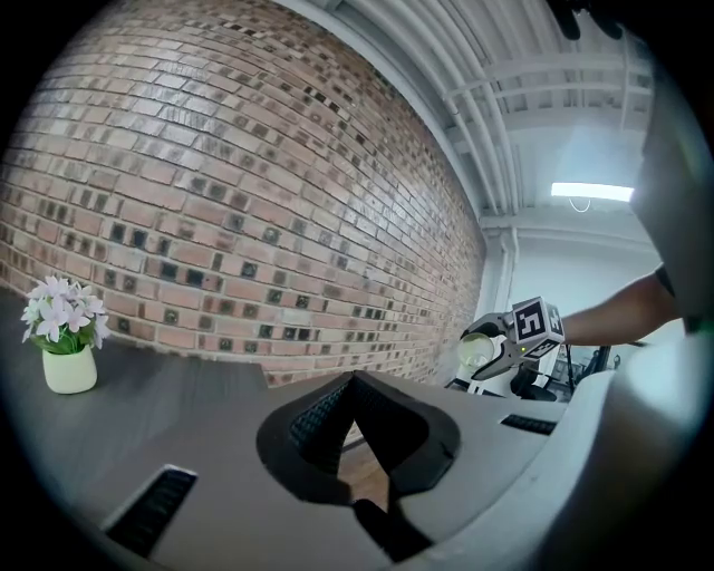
Estimate the camera's range to point x=227, y=202. Answer: Approx. 375 millimetres.
Estimate the camera's range to point x=476, y=168. Answer: Approx. 1443 millimetres.
Estimate the camera's range to point x=495, y=261. Answer: Approx. 2419 millimetres.
Estimate the camera's range to point x=272, y=202. Answer: Approx. 457 millimetres.
Estimate the camera's range to point x=441, y=231. Answer: Approx. 1182 millimetres.
Estimate the camera's range to point x=481, y=149. Answer: Approx. 1103 millimetres.
